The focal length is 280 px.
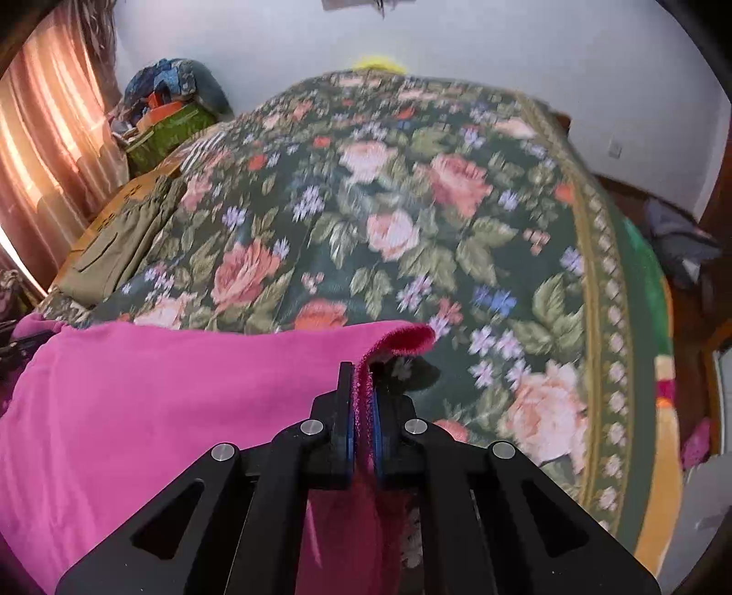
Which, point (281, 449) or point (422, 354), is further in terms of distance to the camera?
point (422, 354)

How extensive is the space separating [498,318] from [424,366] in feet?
0.165

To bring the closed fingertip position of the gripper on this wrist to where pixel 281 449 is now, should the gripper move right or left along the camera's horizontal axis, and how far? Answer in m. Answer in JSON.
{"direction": "left", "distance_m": 0.022}

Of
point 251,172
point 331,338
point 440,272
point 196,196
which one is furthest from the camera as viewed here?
point 196,196

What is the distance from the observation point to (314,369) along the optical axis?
11.8cm

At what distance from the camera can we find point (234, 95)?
3.866 feet

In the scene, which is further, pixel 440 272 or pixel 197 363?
pixel 440 272

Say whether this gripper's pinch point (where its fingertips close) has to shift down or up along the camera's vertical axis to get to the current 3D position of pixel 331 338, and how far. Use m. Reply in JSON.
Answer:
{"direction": "up", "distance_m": 0.021}

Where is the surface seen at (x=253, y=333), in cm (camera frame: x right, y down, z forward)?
(-6.0, 1.7, 15.4)

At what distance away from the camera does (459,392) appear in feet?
0.402

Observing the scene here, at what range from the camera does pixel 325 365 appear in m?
0.118

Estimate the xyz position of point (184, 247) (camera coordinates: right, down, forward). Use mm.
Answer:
(-166, -53, 229)

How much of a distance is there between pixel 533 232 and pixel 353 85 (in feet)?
1.531

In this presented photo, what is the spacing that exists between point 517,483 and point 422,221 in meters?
0.157

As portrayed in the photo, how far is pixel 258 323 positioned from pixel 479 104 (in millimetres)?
354

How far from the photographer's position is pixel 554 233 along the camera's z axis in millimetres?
156

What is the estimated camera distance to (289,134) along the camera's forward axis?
1.175 feet

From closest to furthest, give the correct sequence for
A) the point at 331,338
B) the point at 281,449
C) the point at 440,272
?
the point at 281,449 < the point at 331,338 < the point at 440,272

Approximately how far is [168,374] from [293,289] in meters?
0.088

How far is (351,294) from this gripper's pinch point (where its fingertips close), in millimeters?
51

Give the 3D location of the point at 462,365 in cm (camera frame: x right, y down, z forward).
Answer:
(5.1, 3.0, 13.0)

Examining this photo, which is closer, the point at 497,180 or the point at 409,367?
the point at 409,367

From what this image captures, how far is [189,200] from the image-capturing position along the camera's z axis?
0.247 meters

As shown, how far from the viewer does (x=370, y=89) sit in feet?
1.319

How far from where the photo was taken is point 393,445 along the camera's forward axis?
0.073 metres

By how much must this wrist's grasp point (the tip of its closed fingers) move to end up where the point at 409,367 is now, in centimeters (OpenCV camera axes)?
(2.4, -0.6, 0.4)

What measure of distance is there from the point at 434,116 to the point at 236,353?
0.291 meters
